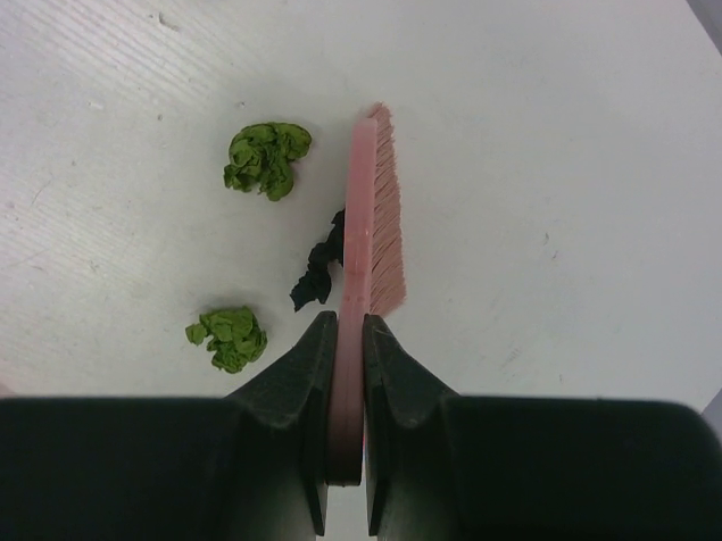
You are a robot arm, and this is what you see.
**What's the distance to the spot at pixel (223, 500) from the camera position? A rough figure will do.**
About 3 cm.

**In this picture, how far from the camera is the black scrap at pixel (317, 271)? A rough figure will do.**
About 25 cm.

**Range to the brush at pixel (366, 214)? A rough figure will do.**
About 16 cm.

**Does the spot at pixel (354, 469) or the spot at pixel (347, 315) sit farther from the camera?**
The spot at pixel (347, 315).

**Tell which is farther away: the spot at pixel (263, 158) or the spot at pixel (463, 167).**
The spot at pixel (463, 167).

**Report the depth value at the spot at pixel (273, 472). A rough figure will do.**
About 5 cm.

